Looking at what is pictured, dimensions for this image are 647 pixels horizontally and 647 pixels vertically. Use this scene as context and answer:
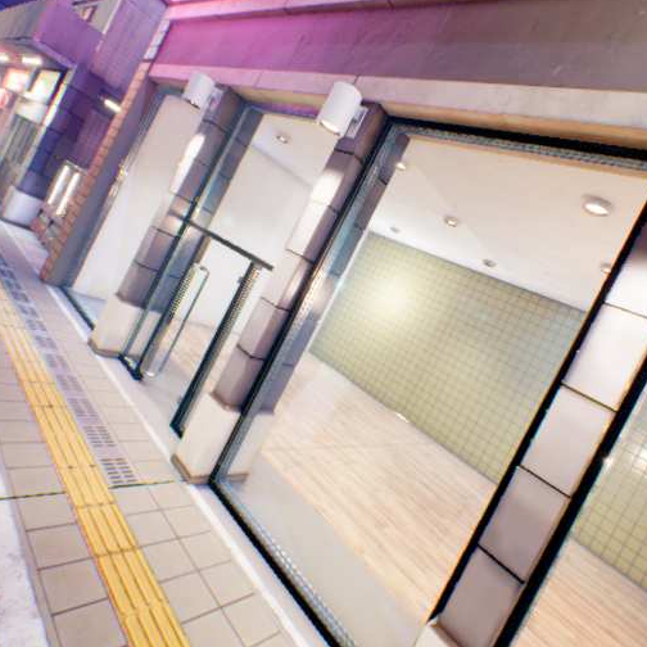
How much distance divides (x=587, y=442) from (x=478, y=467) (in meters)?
8.06

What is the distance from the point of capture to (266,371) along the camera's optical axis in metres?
4.34

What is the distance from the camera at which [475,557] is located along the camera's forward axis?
102 inches

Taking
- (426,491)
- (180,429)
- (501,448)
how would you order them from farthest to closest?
(501,448)
(426,491)
(180,429)

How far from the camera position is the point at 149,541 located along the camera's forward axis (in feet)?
11.3

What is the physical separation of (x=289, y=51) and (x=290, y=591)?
19.1 ft

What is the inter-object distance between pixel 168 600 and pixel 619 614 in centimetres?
661

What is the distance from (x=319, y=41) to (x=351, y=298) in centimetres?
874

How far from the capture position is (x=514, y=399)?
30.9ft

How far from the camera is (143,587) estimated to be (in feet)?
9.98

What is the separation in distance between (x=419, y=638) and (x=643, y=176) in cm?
359

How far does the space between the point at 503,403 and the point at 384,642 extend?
713cm

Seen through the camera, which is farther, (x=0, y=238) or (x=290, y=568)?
(x=0, y=238)

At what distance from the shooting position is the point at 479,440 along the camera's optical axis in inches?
383

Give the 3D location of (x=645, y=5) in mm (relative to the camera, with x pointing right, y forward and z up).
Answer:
(2227, 2549, 2197)

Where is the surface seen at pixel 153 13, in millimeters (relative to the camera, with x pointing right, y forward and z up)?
(-4550, 10978, 8379)

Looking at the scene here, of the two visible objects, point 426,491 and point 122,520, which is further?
point 426,491

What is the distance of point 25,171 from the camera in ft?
36.0

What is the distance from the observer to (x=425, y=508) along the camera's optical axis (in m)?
6.35

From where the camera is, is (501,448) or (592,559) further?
(501,448)

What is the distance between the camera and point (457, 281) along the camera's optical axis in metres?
10.9

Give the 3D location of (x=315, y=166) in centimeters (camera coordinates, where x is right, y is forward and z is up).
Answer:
(-15, 838, 327)

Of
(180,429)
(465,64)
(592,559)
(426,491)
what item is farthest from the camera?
(592,559)
